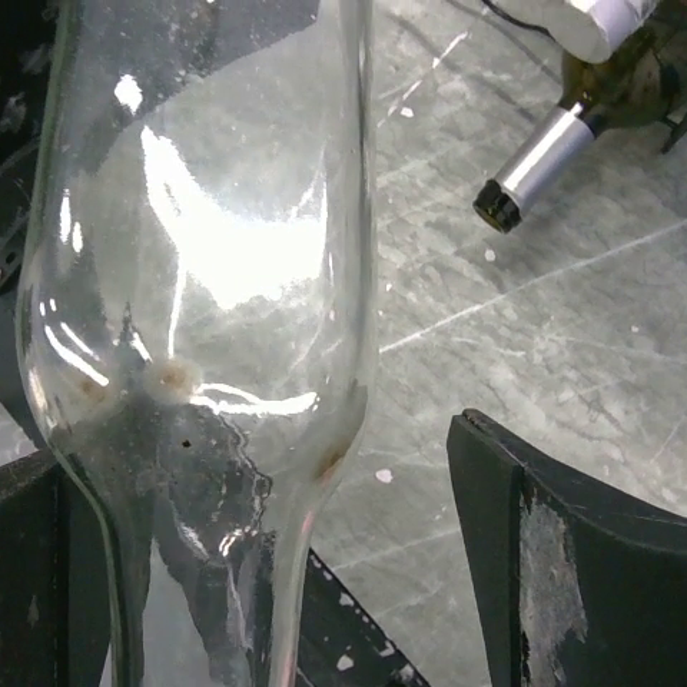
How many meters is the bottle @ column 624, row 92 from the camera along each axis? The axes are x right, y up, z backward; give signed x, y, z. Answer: 0.158, 0.131, -0.326
